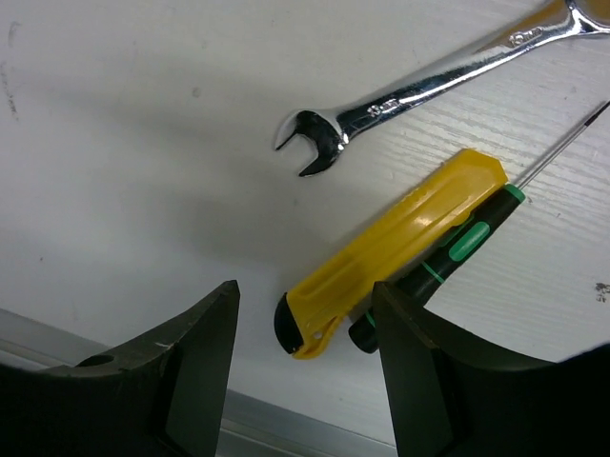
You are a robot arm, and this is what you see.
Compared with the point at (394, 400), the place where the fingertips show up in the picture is higher.
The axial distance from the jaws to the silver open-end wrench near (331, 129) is 62 millimeters.
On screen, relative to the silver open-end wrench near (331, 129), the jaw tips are lower.
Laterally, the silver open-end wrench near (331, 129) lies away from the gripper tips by 12 millimeters right.
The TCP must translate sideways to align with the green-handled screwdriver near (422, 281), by 51 millimeters right.
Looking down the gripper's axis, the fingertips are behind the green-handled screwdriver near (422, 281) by 9 millimeters.
